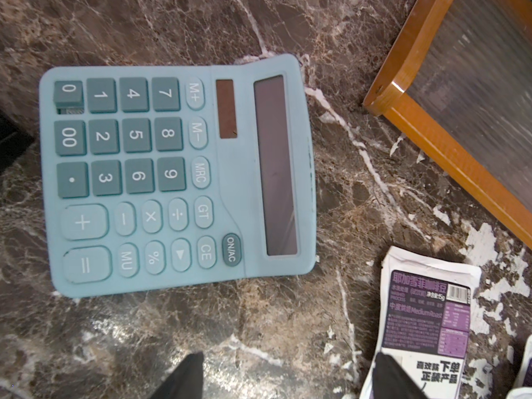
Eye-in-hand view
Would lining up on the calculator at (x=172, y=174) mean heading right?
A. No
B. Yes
A
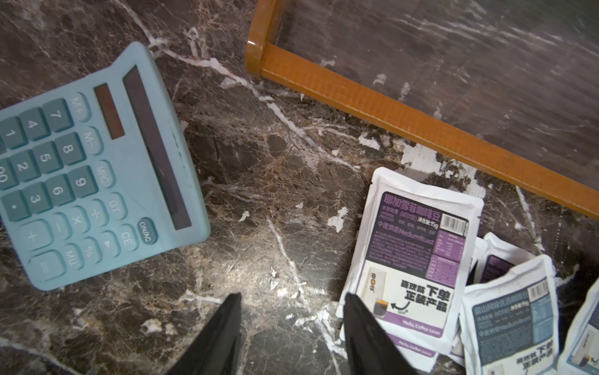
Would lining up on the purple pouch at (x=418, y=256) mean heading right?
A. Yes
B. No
A
